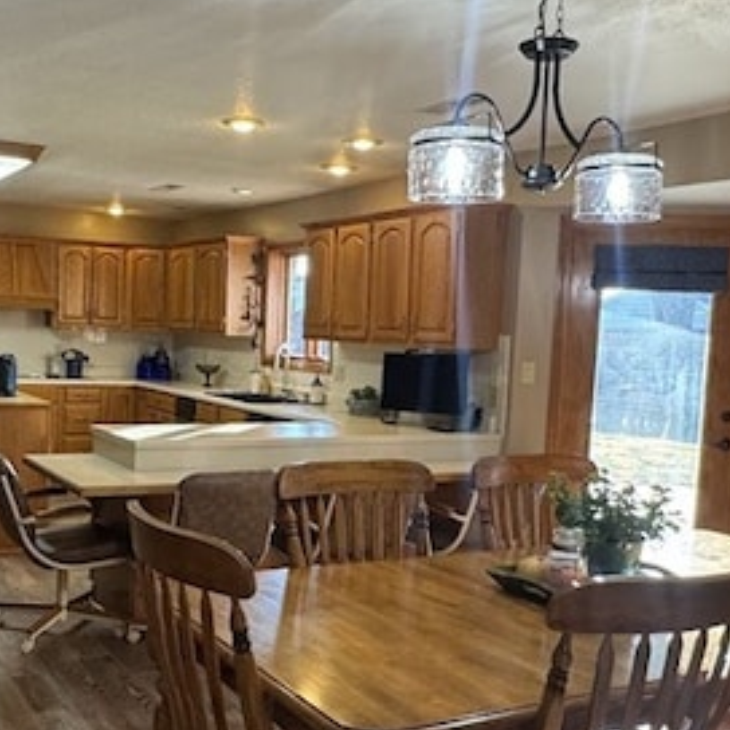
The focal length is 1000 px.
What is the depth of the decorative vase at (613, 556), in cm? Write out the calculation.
Edges: (583, 556), (640, 556)
Actual size: about 14.3 cm
Size in the image = 640 - 583 = 57 px
Depth = focal length * actual size / size in the image = 1000 * 14.3 / 57 = 250.9 cm
